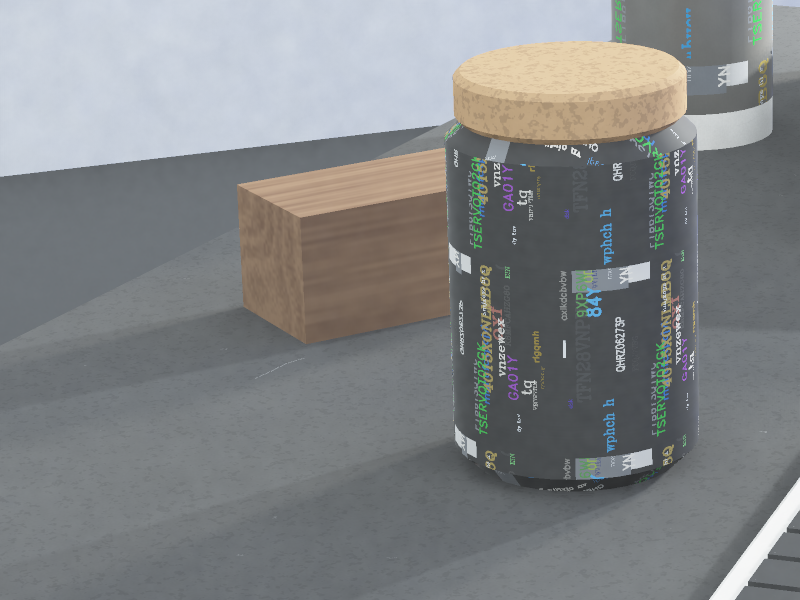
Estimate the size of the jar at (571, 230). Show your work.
True size ≈ 13.5 cm
Endpoints: (568, 41), (577, 490)
Apparent size = √((577 − 568)² + (490 − 41)²) = 449 px
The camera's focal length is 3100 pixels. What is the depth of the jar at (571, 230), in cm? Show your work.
Depth = focal length × true size ÷ apparent size = 3100 × 13.5 ÷ 449 = 93.2 cm
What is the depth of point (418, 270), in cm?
106.6
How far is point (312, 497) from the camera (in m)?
0.92
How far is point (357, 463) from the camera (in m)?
0.94
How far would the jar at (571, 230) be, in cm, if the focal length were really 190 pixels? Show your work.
Depth = focal length × true size ÷ apparent size = 190 × 13.5 ÷ 449 = 5.7 cm
